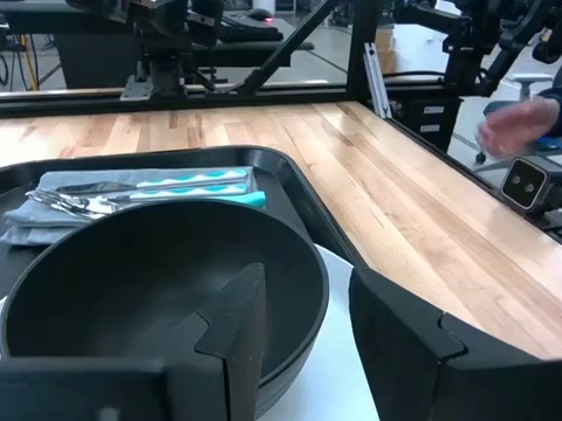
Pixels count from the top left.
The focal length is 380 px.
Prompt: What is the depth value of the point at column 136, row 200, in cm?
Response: That's 36.7 centimeters.

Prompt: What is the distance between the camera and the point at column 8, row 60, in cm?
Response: It's roughly 346.6 centimeters from the lens.

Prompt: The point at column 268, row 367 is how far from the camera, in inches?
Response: It's 7.9 inches away.

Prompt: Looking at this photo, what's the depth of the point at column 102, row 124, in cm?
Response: I'd say 60.2 centimeters.

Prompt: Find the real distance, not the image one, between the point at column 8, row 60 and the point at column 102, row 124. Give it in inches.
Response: Somewhere around 152.0 inches.

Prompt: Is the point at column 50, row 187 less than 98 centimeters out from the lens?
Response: yes

